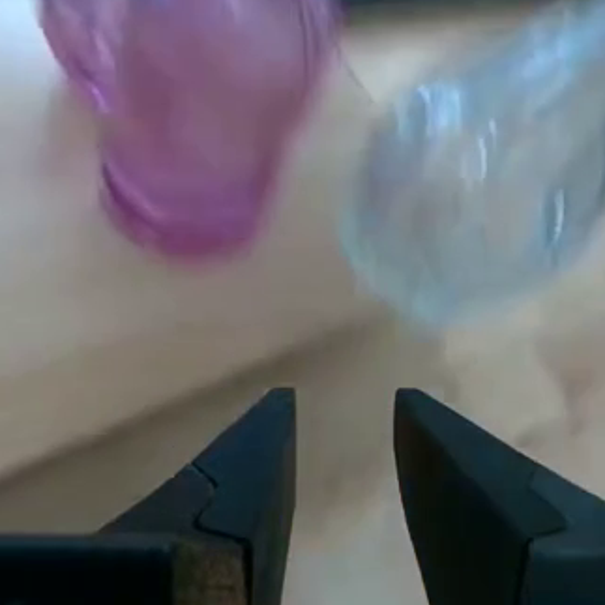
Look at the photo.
If the end effector travels 20 cm straight along where it's pointed, does it stop short of the pink vase located at <225, 30>? (Y/N)
Answer:
N
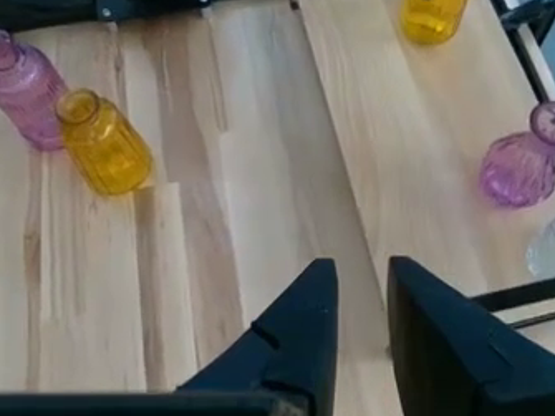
If the end effector travels 20 cm straight along where it's pointed, does it stop short of the small amber vase located at <108, 148>? (Y/N)
Answer:
Y
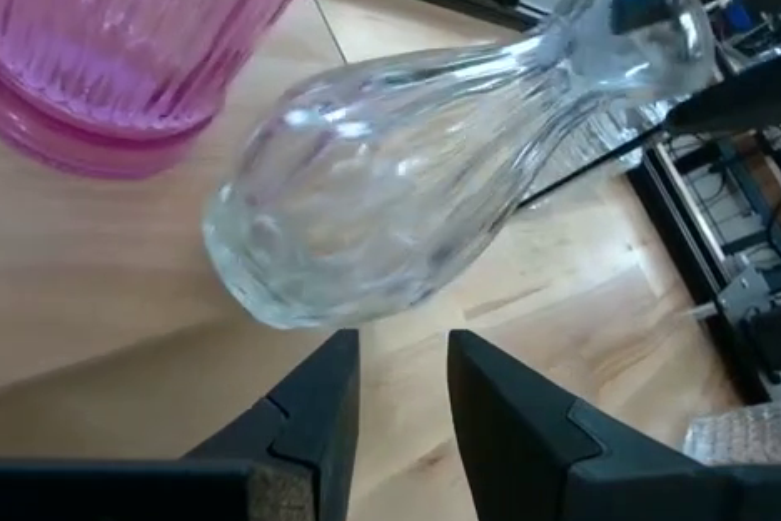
If the end effector travels 1 cm straight along where it's pointed, does it stop short of the ribbed pink vase? (Y/N)
Answer:
Y
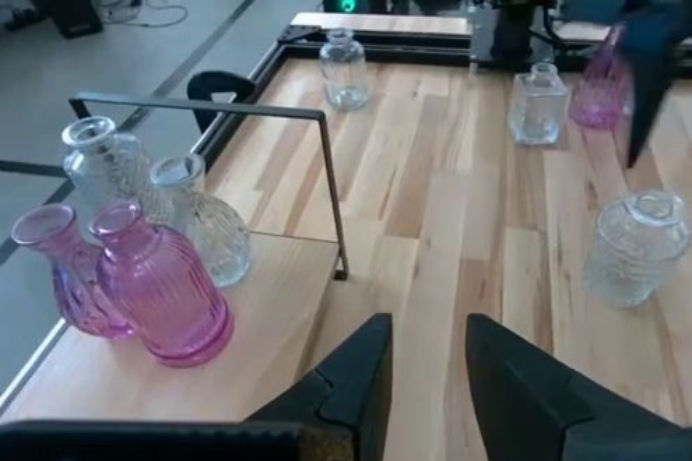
If the end effector travels 40 cm straight along where it's pointed, does it stop short of the ribbed pink vase located at <150, 270>? (Y/N)
Answer:
N
